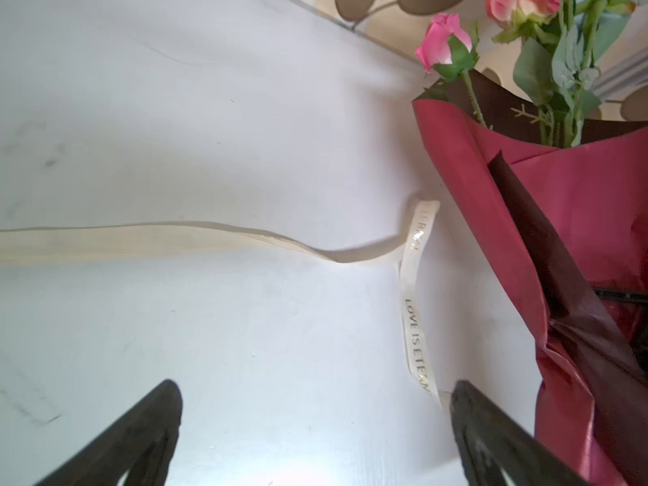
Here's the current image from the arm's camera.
range to the spot at pixel (392, 394): 297 mm
the spot at pixel (161, 32) depth from viewpoint: 273 mm
depth to the spot at pixel (423, 463): 294 mm
the spot at pixel (386, 141) camera range: 389 mm
3D distance between the spot at pixel (386, 141) and the spot at pixel (130, 40): 310 mm
